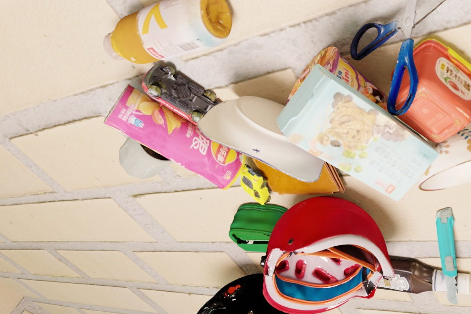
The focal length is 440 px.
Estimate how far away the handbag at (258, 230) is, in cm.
86.0
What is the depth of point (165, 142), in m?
0.649
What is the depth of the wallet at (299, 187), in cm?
70.8
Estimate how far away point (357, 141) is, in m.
0.447
